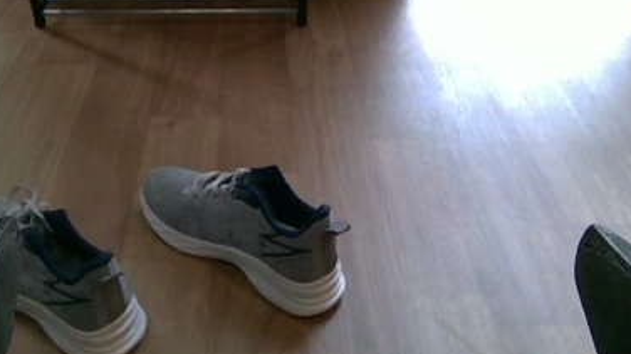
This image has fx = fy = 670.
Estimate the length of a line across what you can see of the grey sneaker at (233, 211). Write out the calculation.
Physical span ≈ 24.1 cm
Endpoints: (159, 169), (341, 273)
Span in the image = √((341 − 159)² + (273 − 169)²) = 210 px
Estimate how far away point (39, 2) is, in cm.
123.6
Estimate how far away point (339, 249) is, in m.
0.768
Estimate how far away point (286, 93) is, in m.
1.039
